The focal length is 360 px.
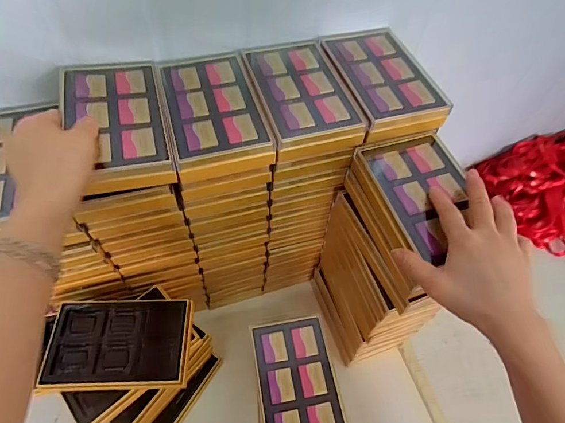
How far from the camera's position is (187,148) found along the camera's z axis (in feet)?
1.228

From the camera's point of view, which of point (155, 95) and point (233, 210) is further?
point (233, 210)

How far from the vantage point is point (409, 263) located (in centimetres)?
34.5

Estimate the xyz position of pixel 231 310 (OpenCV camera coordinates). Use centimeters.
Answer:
(-10.5, 20.7, 75.0)

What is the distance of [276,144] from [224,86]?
10.8cm

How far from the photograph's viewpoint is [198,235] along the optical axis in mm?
488

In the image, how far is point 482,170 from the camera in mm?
916

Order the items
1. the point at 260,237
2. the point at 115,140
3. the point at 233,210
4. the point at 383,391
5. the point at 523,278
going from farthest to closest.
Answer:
the point at 383,391, the point at 260,237, the point at 233,210, the point at 115,140, the point at 523,278

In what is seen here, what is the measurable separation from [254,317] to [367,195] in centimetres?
40.7

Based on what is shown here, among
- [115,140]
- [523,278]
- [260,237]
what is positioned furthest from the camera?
[260,237]

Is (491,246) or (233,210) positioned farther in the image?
(233,210)

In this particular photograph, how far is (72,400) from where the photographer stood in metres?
0.442

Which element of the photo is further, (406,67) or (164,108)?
(406,67)

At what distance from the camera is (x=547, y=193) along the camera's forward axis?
84.9 centimetres

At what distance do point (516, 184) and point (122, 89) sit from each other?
2.762 feet

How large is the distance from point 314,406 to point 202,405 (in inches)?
8.54

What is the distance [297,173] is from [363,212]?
9.5cm

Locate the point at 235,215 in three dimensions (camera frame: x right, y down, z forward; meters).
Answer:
(-0.063, 0.006, 0.477)

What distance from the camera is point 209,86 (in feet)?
1.405

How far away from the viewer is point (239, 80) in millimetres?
438

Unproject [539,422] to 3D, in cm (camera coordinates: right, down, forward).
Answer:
(20.4, 16.8, 28.8)

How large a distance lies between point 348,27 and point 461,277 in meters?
0.392

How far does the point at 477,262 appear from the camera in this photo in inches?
12.28
